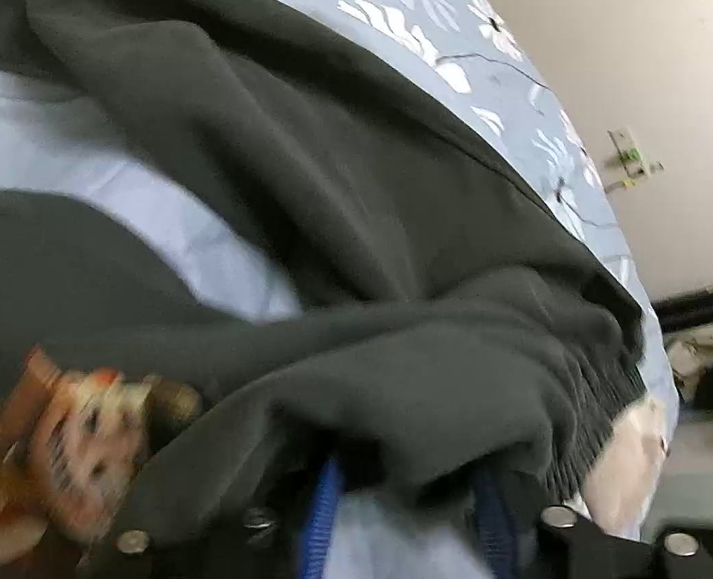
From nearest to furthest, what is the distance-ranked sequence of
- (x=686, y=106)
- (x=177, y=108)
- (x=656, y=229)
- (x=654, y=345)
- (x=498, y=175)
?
(x=177, y=108) < (x=498, y=175) < (x=654, y=345) < (x=686, y=106) < (x=656, y=229)

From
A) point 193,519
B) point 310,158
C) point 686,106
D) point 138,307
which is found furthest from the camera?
point 686,106

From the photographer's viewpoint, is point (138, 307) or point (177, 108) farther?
point (177, 108)

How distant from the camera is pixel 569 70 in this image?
4.749ft

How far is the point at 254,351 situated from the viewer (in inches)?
4.79

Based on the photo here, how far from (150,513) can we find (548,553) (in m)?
0.081

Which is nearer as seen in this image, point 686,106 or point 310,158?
point 310,158

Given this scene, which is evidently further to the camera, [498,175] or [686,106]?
[686,106]

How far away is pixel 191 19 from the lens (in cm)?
15.8

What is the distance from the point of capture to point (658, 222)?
145.9cm

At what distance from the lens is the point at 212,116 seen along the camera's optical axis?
14.0 centimetres

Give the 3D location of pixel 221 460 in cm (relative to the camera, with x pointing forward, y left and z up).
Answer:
(8.1, 3.0, -3.6)

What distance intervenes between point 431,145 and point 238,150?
0.132 m

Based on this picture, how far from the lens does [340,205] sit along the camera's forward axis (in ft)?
0.509

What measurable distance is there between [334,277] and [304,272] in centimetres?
1.2

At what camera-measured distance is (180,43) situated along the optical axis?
13.5 cm

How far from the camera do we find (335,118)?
201 millimetres

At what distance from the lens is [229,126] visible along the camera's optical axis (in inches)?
5.58

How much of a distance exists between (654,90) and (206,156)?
5.983 ft

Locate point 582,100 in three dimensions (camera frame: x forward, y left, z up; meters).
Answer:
(1.470, -0.922, 0.833)

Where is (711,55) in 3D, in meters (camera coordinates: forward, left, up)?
(1.006, -1.323, 0.985)

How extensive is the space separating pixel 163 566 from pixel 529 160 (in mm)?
573

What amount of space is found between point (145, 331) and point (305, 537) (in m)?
0.074
